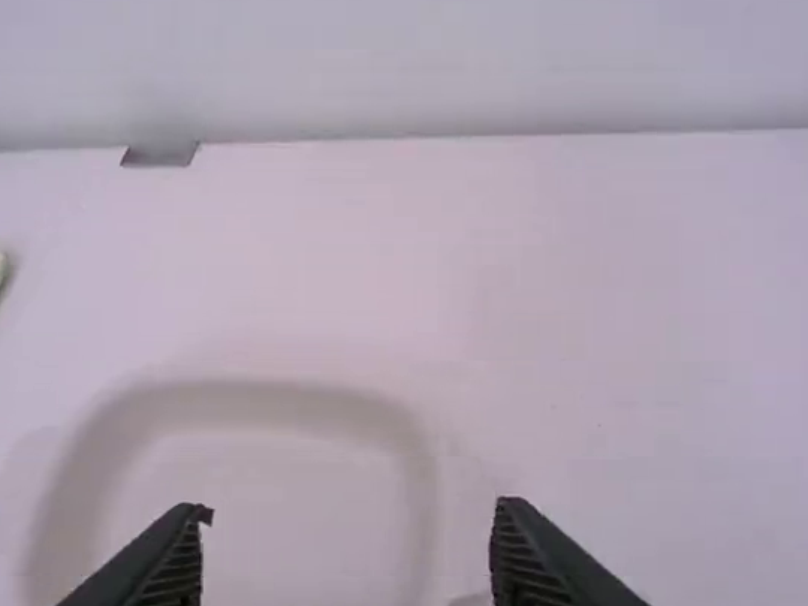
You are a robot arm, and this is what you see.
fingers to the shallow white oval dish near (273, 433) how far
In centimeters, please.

23cm.

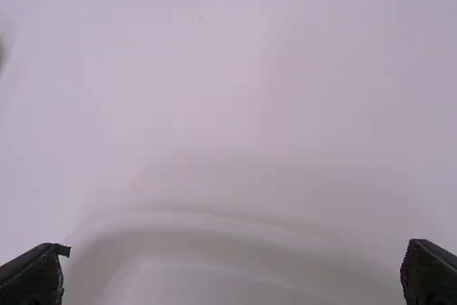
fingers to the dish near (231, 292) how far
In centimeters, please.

12cm.

